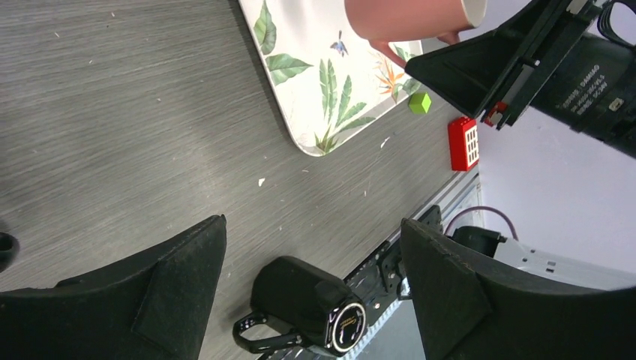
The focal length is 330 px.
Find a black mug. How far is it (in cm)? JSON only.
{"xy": [305, 304], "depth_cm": 31.4}
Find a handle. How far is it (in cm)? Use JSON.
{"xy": [290, 340], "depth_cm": 30.8}
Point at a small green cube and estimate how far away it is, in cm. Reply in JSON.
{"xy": [420, 100], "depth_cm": 53.4}
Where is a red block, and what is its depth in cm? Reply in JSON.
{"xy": [462, 127], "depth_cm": 62.9}
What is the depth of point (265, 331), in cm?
38.2
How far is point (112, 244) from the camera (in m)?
0.266
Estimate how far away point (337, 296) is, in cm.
30.9
